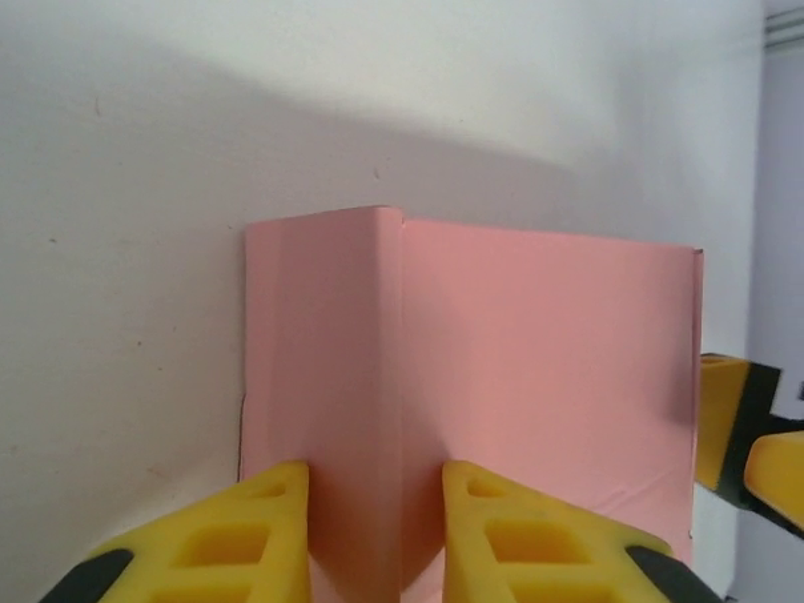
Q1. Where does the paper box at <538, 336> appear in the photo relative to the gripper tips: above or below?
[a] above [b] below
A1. [a]

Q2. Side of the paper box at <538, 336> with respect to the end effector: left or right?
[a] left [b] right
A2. [b]

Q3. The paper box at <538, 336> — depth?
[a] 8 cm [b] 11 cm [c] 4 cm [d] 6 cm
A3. [b]

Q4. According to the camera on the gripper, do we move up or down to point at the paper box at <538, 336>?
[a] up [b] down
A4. [a]

